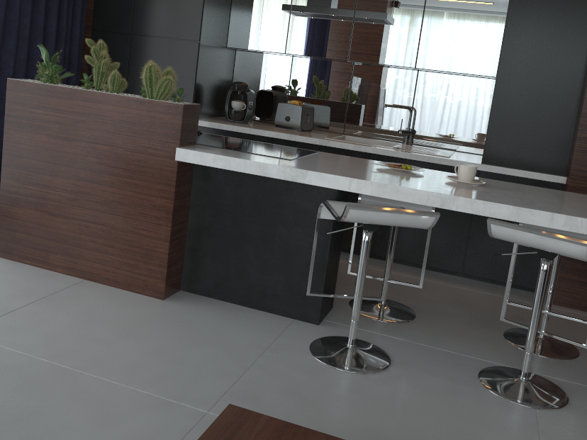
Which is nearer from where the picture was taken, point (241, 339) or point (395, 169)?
point (241, 339)

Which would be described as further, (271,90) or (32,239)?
(271,90)

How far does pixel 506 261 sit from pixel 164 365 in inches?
96.5

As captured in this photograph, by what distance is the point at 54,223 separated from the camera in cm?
321

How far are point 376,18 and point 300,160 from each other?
6.44 feet

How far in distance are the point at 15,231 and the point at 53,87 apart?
805 mm

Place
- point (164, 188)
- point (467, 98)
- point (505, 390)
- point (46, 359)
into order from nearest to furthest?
point (46, 359) < point (505, 390) < point (164, 188) < point (467, 98)

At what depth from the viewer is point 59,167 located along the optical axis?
3.15m

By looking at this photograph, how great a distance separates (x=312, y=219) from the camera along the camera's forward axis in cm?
297

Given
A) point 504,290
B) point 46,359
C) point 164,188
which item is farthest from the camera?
point 504,290

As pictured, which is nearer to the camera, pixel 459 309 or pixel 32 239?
pixel 32 239

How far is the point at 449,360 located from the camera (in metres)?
2.86

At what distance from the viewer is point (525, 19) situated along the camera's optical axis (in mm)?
3749

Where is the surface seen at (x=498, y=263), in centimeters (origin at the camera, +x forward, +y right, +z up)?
(406, 130, -27)

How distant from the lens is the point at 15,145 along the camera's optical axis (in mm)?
3208

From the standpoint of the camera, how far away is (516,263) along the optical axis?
4.03 metres

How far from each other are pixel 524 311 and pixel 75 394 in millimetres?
2557

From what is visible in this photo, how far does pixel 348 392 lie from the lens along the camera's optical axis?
2447 mm

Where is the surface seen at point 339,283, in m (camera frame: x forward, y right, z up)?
(3.71, 0.27, -0.37)

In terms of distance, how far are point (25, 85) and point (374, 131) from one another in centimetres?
263

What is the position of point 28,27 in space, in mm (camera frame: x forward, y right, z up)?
(4085, -1797, 1301)

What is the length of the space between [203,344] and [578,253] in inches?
59.1

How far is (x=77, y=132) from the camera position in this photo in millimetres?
3077
